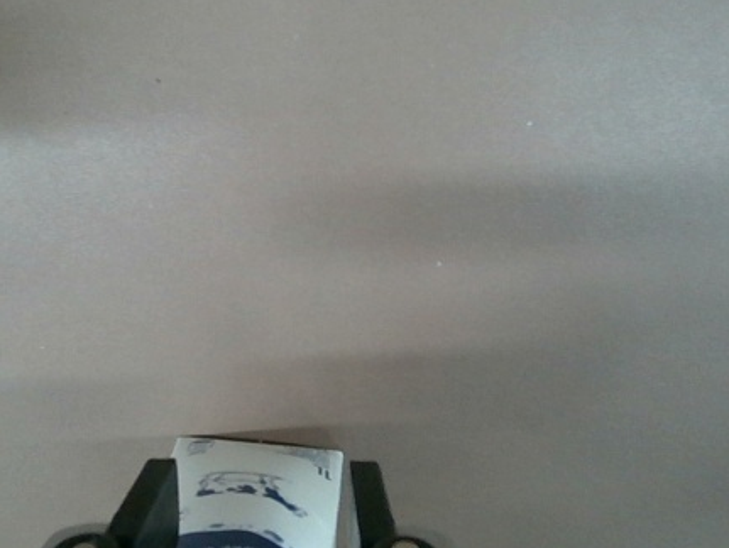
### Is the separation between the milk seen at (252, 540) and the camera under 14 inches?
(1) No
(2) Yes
2

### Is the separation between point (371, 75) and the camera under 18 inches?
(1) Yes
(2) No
1

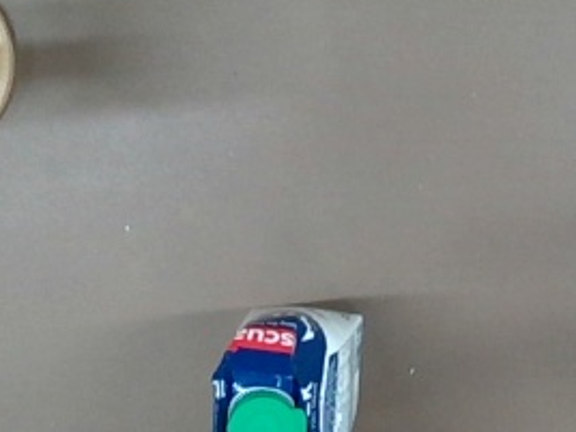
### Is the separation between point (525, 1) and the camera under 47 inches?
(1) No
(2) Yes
2

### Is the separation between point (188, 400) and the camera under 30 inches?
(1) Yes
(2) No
1

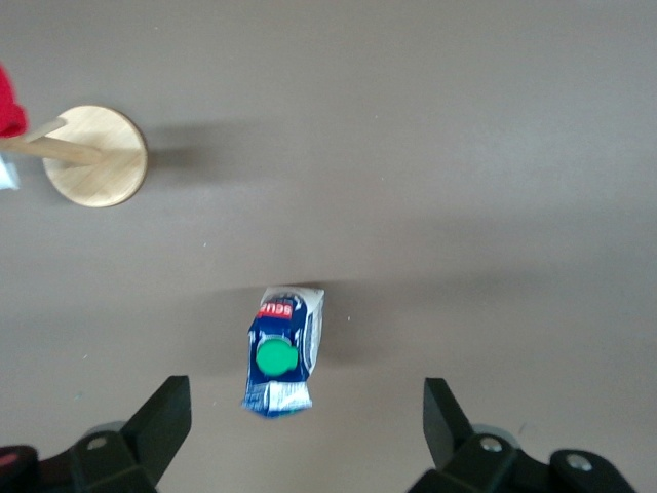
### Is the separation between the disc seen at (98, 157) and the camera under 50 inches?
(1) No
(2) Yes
2

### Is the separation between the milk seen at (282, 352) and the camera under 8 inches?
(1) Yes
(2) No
2

